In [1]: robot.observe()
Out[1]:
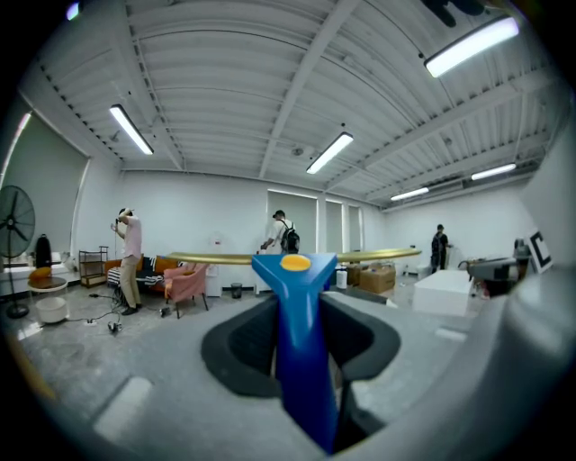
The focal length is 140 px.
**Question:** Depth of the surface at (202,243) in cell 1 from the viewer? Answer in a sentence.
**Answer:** It's 2.67 metres away.

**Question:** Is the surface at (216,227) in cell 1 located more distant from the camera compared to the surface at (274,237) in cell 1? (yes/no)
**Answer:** yes

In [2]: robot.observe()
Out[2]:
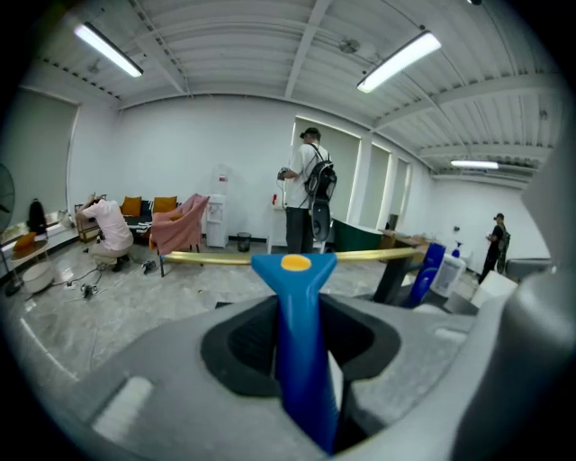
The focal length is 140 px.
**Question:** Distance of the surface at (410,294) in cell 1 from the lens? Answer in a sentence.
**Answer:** It's 2.27 metres away.

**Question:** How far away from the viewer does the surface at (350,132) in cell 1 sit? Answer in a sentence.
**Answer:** It's roughly 1.83 metres from the lens.

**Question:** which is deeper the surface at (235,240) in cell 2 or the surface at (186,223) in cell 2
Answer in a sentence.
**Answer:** The surface at (235,240) in cell 2 is deeper.

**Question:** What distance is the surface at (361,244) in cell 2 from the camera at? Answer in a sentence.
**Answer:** The surface at (361,244) in cell 2 sits about 2.39 metres away.

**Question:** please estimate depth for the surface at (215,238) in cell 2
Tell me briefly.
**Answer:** About 2.02 metres from the camera.

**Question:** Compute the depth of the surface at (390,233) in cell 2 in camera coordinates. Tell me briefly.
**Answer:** Looks like 2.59 metres.

